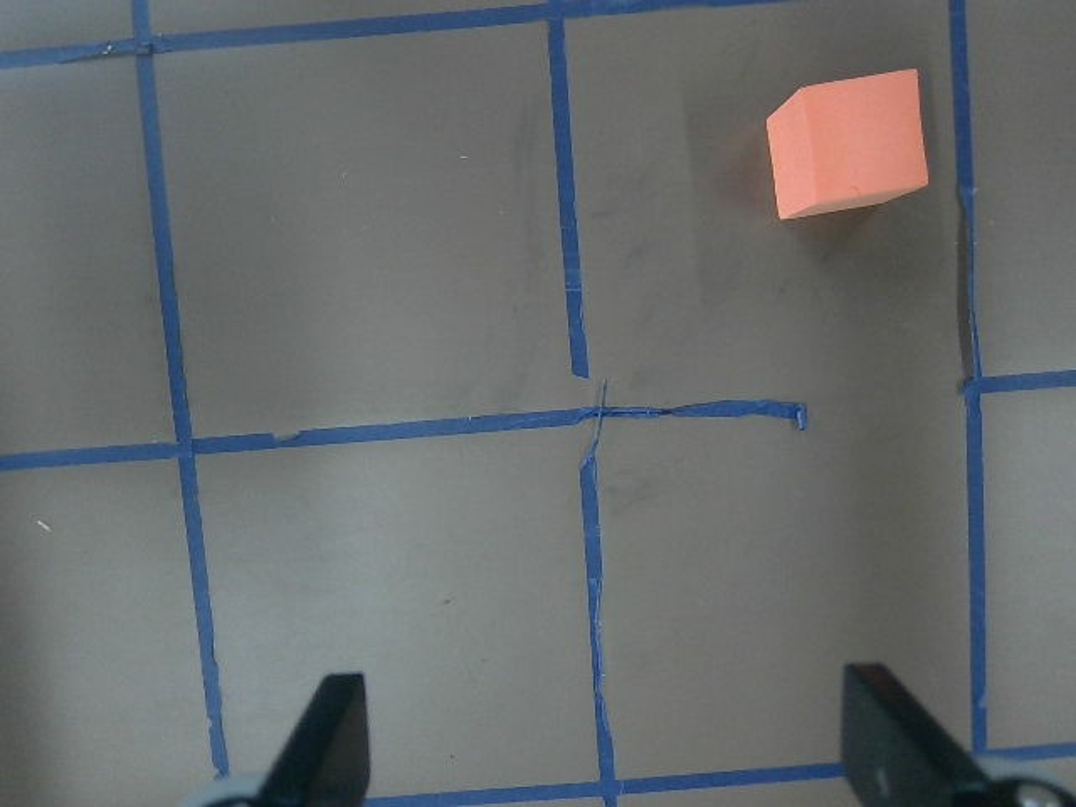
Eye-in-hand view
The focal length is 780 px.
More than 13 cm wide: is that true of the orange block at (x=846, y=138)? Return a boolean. False
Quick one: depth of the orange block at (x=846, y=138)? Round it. ~40 cm.
